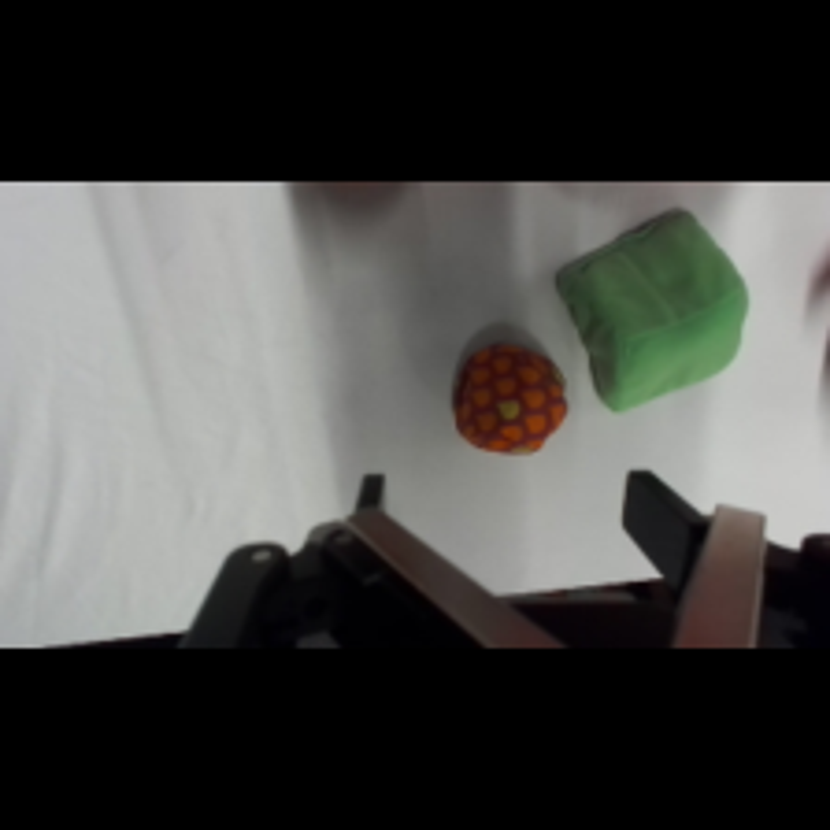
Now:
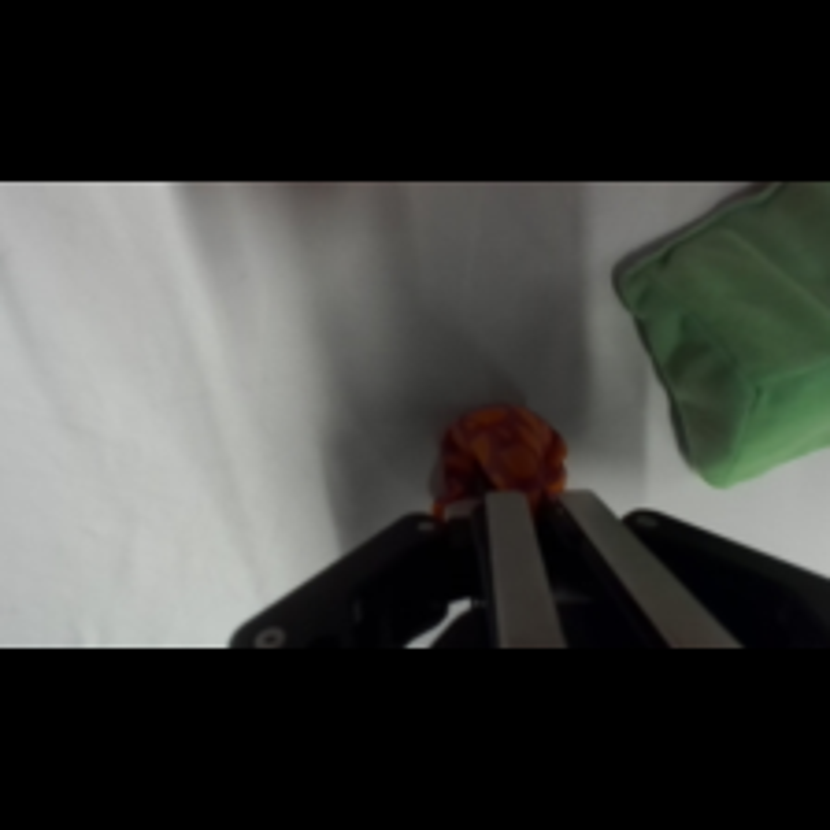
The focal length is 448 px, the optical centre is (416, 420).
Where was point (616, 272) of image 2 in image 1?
[556, 274]
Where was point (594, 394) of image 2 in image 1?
[542, 350]
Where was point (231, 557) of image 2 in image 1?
[304, 447]
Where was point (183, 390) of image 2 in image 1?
[285, 335]
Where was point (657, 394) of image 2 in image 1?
[581, 352]
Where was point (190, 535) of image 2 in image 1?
[280, 431]
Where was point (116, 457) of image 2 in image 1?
[238, 376]
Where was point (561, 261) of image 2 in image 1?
[523, 266]
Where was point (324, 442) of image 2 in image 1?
[371, 373]
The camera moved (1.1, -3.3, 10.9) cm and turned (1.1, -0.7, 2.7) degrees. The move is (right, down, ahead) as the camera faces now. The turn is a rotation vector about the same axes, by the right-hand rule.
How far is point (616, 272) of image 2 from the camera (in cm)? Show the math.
Match in image 1: (556, 274)
Lens distortion: small
Without the rotation = (556, 274) rotated by (-1.1, 0.7, -2.7) degrees = (554, 276)
Disparity in x = 554 - 616 = -62 px
Pixels from centre = 554 - 416 = 138 px
Depth = (focal length * move right - pixels from centre * move ahead) / disparity = (448 * 1.1 - 138 * 10.9) / (-62) = (492.8 - 1504.2) / (-62) = -1011.4 / (-62) = 16.3 cm
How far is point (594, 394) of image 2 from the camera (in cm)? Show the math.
Match in image 1: (542, 350)
Lens distortion: small
Without the rotation = (542, 350) rotated by (-1.1, 0.7, -2.7) degrees = (544, 353)
Disparity in x = 544 - 594 = -50 px
Pixels from centre = 544 - 416 = 128 px
Depth = (focal length * move right - pixels from centre * move ahead) / disparity = (448 * 1.1 - 128 * 10.9) / (-50) = (492.8 - 1395.2) / (-50) = -902.4 / (-50) = 18.0 cm
